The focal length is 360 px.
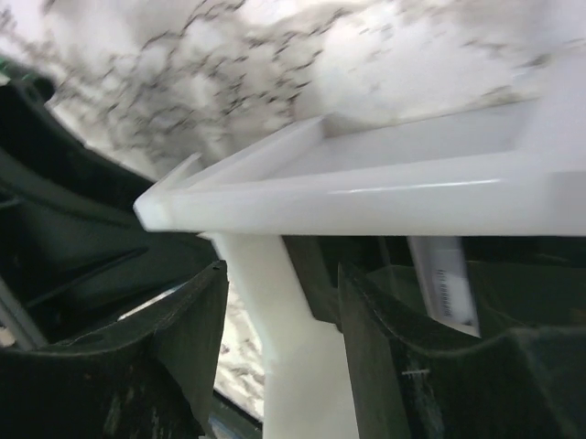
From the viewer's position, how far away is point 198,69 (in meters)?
0.17

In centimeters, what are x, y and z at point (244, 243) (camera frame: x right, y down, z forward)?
(-2.4, 1.0, 17.0)

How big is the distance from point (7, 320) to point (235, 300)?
147 mm

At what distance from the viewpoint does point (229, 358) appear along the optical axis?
328 mm

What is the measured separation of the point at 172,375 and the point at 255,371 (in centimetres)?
24.4

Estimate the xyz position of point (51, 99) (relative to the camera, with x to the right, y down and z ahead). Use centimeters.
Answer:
(-19.5, -9.8, 28.3)

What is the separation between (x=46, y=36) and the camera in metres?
0.24

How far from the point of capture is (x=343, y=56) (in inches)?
5.13

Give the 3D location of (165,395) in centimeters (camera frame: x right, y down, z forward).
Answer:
(-2.9, 3.9, 7.9)

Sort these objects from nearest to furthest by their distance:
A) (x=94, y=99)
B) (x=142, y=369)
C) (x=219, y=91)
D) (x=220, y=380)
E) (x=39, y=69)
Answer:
(x=142, y=369), (x=219, y=91), (x=94, y=99), (x=39, y=69), (x=220, y=380)

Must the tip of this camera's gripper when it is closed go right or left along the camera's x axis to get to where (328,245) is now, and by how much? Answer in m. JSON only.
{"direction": "right", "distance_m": 0.020}

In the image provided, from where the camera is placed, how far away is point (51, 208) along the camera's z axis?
0.454 feet

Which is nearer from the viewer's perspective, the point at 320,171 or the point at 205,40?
the point at 320,171

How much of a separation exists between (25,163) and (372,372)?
0.19 metres

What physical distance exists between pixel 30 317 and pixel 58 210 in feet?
0.14

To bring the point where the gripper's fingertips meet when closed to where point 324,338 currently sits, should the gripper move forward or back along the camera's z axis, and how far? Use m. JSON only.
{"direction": "forward", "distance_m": 0.034}

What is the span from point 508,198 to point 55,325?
175 millimetres

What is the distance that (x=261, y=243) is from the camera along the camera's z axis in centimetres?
17.4

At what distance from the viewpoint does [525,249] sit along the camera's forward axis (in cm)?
11.4

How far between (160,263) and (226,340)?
16.8cm

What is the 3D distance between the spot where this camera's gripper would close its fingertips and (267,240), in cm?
3.0

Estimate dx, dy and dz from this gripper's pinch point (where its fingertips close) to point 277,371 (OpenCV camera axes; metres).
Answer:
(-0.003, 0.053, 0.024)

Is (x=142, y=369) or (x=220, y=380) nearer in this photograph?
(x=142, y=369)

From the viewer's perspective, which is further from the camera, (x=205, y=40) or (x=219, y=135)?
(x=219, y=135)

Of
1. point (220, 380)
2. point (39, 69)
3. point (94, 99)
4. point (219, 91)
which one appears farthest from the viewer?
point (220, 380)

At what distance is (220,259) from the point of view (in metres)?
0.17

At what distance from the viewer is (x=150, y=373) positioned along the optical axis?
0.235 ft
